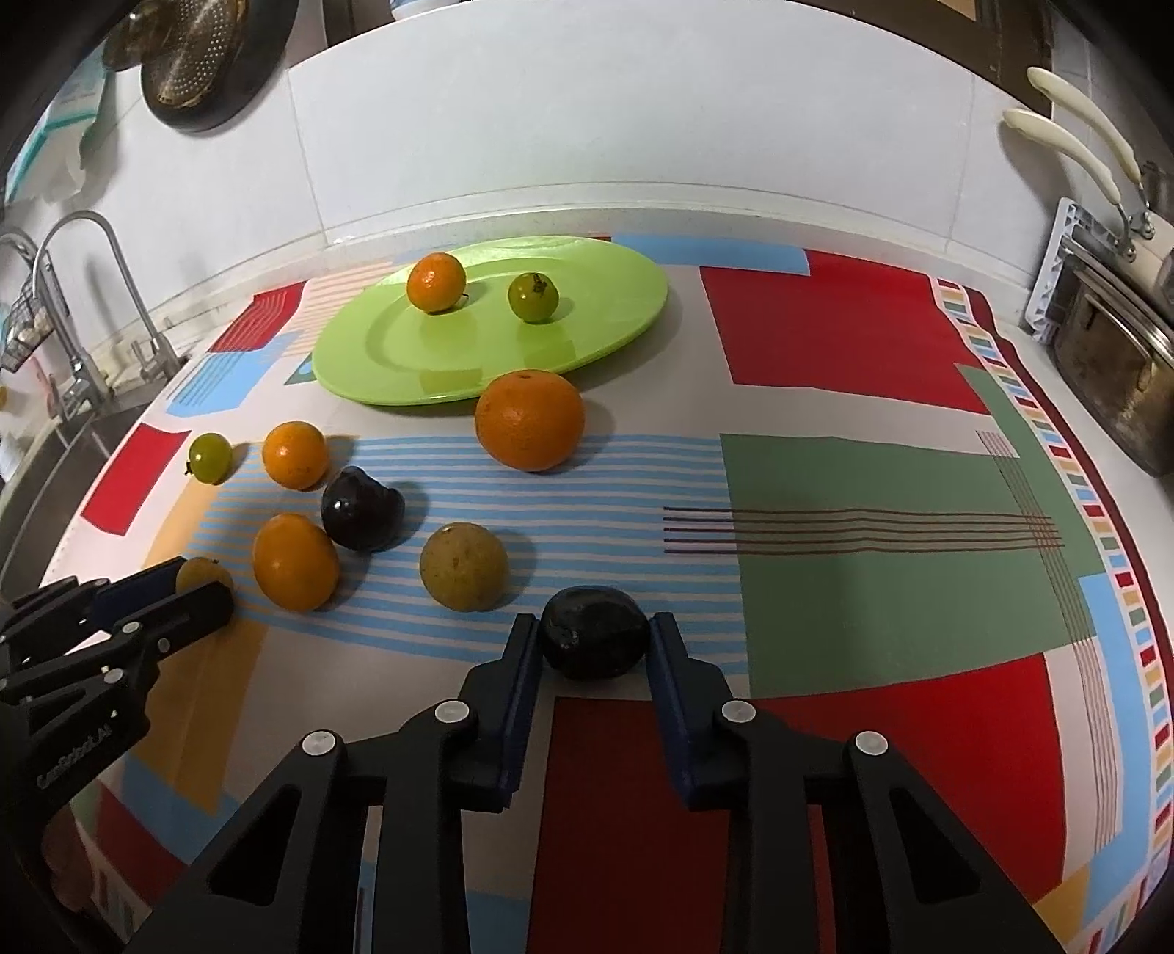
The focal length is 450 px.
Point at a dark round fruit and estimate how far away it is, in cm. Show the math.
Location: (593, 630)
Edges: (594, 586), (594, 679)
Apparent span = 679 - 586 = 93 px
Physical span ≈ 2.4 cm
Depth = focal length × physical span / apparent span = 450 × 2.4 / 93 = 11.6 cm
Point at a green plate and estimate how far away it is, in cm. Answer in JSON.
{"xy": [381, 352], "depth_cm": 23.6}
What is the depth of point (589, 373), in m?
0.216
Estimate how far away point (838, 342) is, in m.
0.234
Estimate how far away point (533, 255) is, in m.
0.299
